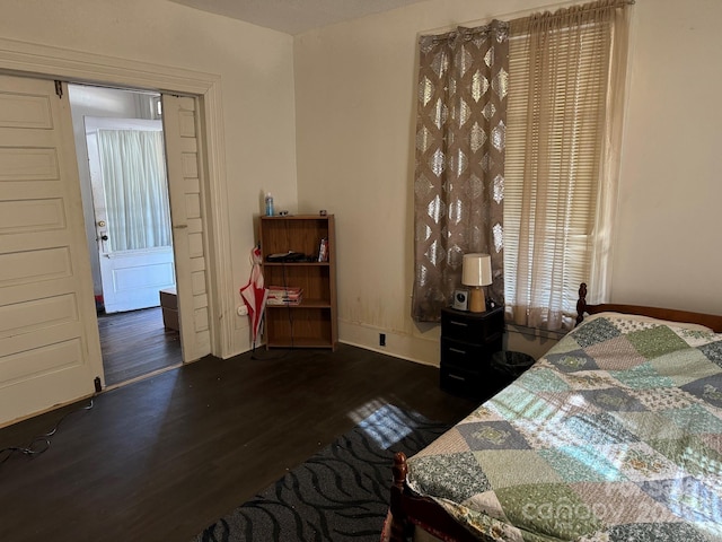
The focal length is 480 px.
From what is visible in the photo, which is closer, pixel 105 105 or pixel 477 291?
pixel 477 291

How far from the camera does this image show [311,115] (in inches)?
165

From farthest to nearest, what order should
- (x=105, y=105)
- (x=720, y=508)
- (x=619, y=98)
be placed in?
1. (x=105, y=105)
2. (x=619, y=98)
3. (x=720, y=508)

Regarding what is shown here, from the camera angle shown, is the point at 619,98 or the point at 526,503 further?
the point at 619,98

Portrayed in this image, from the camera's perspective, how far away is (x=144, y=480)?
2412 millimetres

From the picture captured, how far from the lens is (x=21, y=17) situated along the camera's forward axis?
8.82ft

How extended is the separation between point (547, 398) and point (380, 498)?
35.5 inches

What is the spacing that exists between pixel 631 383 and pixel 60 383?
3383mm

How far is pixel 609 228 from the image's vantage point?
9.33ft

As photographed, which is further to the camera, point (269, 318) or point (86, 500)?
point (269, 318)

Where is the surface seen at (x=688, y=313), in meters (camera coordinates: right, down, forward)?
(1.77, 0.23, 2.59)

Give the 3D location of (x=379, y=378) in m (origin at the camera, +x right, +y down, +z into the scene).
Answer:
(0.14, 0.81, 3.58)

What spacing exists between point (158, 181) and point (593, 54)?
15.5 ft

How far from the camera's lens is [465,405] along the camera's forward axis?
3.13m

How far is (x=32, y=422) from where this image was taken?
2953 mm

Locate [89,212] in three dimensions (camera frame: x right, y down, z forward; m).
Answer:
(-2.99, -0.64, 5.28)

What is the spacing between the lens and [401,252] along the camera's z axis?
12.6ft

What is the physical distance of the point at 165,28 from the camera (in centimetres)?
331

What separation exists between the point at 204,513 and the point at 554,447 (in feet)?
5.09

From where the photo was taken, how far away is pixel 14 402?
2967mm

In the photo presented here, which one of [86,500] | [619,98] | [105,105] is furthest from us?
[105,105]

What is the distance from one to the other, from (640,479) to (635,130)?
2.01 m

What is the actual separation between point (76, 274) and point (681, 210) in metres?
3.71
